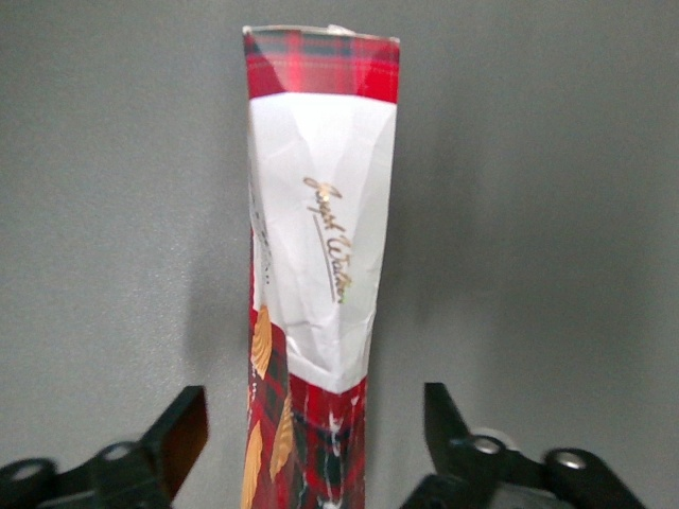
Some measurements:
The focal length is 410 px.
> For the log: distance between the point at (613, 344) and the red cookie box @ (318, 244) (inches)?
roughly 8.7 inches
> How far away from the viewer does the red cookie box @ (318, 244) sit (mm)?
roughly 100 millimetres
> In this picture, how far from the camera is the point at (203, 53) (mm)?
roughly 192 millimetres
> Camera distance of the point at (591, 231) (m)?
roughly 0.231 metres
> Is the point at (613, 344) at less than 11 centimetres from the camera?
no
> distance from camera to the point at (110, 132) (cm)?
roughly 18.8 centimetres
